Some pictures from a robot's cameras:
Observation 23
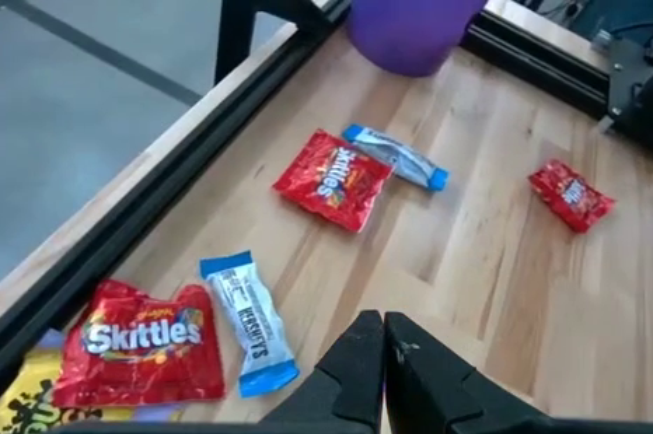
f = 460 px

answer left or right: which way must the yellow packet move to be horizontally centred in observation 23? Right.
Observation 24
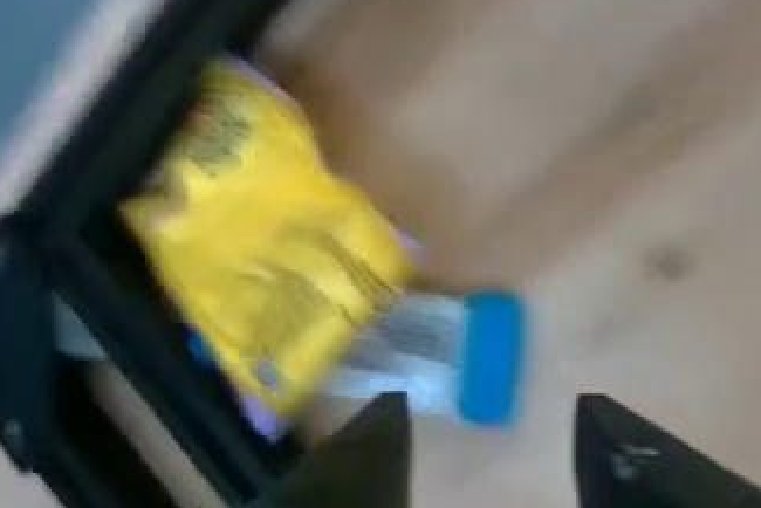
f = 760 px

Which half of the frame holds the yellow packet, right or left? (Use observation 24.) Left.
